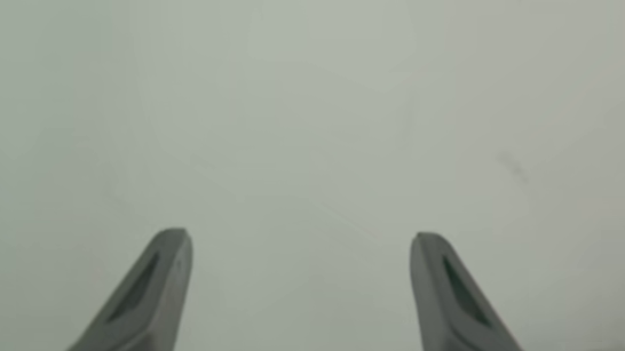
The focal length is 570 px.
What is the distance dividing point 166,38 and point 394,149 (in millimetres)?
248

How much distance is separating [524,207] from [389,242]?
13.8 cm

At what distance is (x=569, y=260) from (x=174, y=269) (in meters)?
0.544

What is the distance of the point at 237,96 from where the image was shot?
0.559 metres

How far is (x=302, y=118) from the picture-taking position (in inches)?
21.88

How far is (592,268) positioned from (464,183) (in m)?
0.157

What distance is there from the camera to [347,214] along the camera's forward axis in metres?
0.579

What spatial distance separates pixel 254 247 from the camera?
1.996ft

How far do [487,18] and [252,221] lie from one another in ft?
0.999

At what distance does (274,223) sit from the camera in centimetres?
59.6

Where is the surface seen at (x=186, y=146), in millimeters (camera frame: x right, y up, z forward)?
(-136, 29, 585)

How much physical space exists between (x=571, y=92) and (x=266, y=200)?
31.1 cm

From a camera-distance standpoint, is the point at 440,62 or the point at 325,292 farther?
the point at 325,292

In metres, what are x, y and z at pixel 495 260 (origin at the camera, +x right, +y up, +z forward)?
(0.184, -0.087, 0.569)

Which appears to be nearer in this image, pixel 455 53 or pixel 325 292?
pixel 455 53

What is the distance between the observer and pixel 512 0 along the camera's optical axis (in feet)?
1.620

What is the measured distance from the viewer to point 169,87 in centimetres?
56.7

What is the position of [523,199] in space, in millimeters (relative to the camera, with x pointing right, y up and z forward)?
(203, -24, 545)

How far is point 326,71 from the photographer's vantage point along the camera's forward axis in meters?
0.538

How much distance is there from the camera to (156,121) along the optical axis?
581 mm
